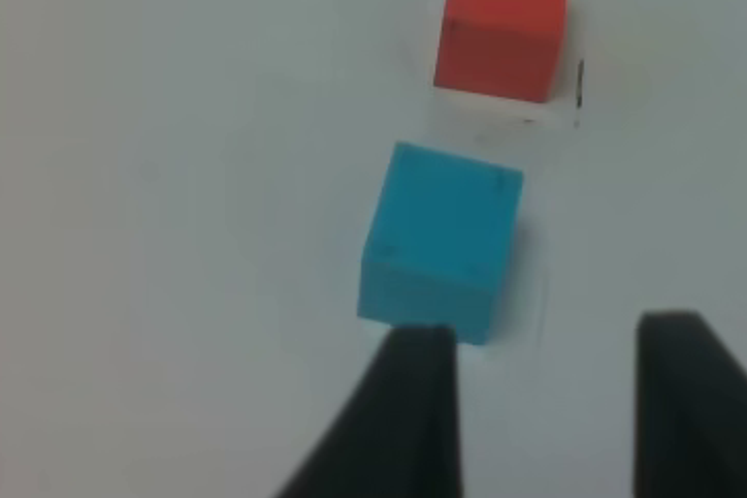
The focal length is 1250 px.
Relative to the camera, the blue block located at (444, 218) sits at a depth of 36.3cm.
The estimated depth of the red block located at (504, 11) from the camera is 40.7cm.
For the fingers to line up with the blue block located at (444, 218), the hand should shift 1.0cm left.
